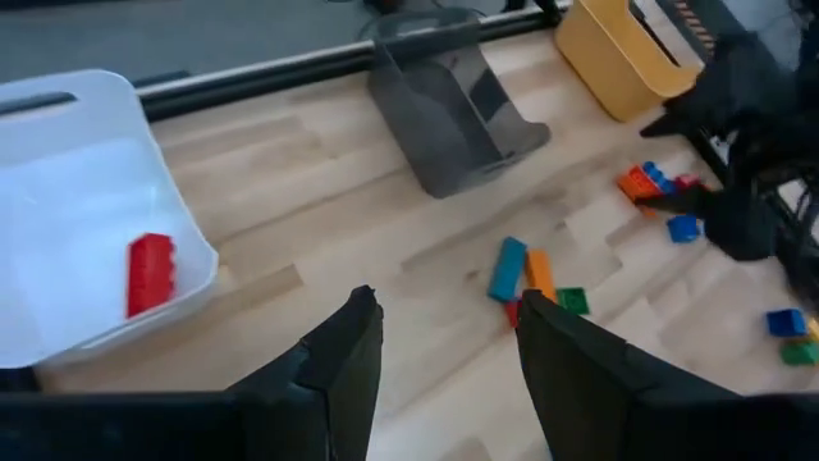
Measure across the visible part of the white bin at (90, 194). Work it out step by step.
Physical size ≈ 20.9 cm
Opposite edges: (108, 72), (108, 346)
Size in pixels = 346 − 72 = 274 px
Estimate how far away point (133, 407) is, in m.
0.035
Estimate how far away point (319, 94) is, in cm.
47.2
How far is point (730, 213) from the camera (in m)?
0.303
